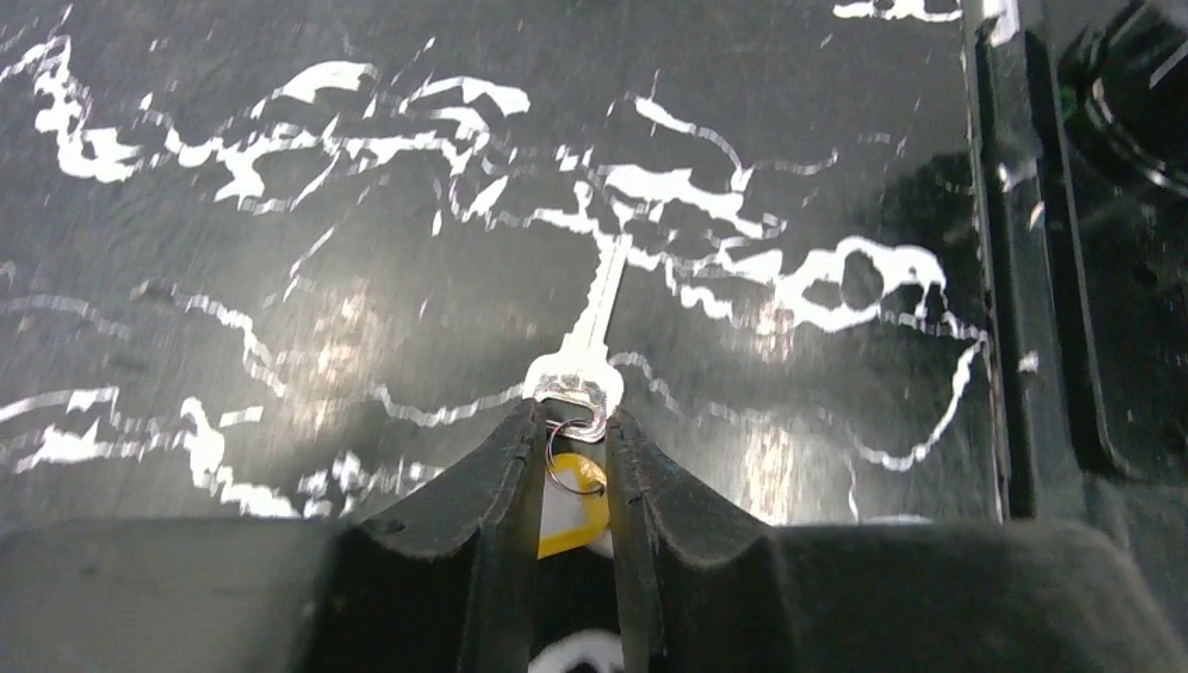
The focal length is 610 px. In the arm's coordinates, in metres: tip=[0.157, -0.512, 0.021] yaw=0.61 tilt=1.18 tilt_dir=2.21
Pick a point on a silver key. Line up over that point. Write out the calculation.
Silver key: pixel (570, 377)
Where the gripper would land: (574, 418)
Offset right in the picture ≈ -0.001 m
Offset up in the picture ≈ 0.011 m
Picture right, in the arm's axes = (cos(yaw), sin(yaw)) = (cos(0.61), sin(0.61)) = (0.820, 0.573)
Picture up, in the arm's axes = (-sin(yaw), cos(yaw)) = (-0.573, 0.820)
Move = offset right * picture right + offset up * picture up = -0.001 * (0.820, 0.573) + 0.011 * (-0.573, 0.820) = (-0.007, 0.008) m
Goal = tip + move = (0.157, -0.512) + (-0.007, 0.008) = (0.150, -0.504) m
Distance to move = sqrt((-0.007)^2 + 0.008^2) = 0.011 m
Lined up before the move (within 0.02 m)? 0.011 < 0.02, so yes
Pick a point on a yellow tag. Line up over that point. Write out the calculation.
Yellow tag: pixel (575, 515)
Where the gripper would land: (574, 418)
Offset right in the picture ≈ 0.000 m
Offset up in the picture ≈ -0.024 m
Picture right, in the arm's axes = (cos(yaw), sin(yaw)) = (cos(0.61), sin(0.61)) = (0.820, 0.573)
Picture up, in the arm's axes = (-sin(yaw), cos(yaw)) = (-0.573, 0.820)
Move = offset right * picture right + offset up * picture up = 0.000 * (0.820, 0.573) + (-0.024) * (-0.573, 0.820) = (0.014, -0.020) m
Goal = tip + move = (0.157, -0.512) + (0.014, -0.020) = (0.171, -0.532) m
Distance to move = sqrt(0.014^2 + (-0.020)^2) = 0.024 m
Lined up before the move (within 0.02 m)? 0.024 >= 0.02, so no
